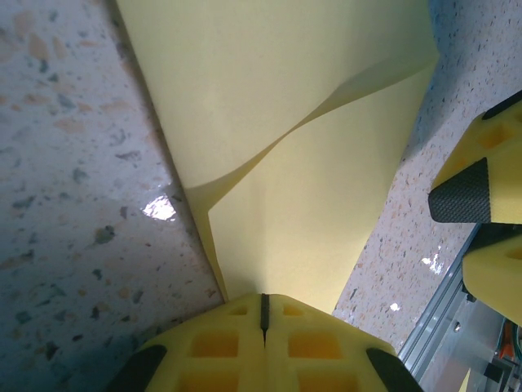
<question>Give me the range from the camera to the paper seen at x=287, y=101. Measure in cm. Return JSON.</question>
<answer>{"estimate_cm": 7.8}</answer>
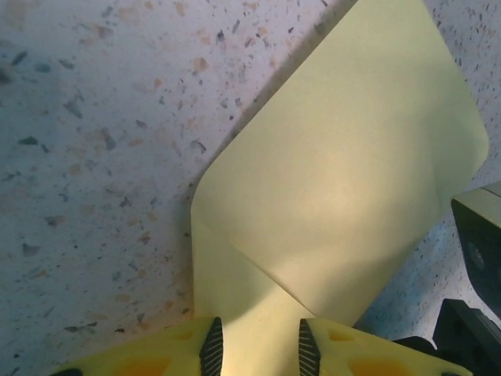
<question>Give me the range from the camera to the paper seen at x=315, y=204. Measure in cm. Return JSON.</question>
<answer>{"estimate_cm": 11.7}</answer>
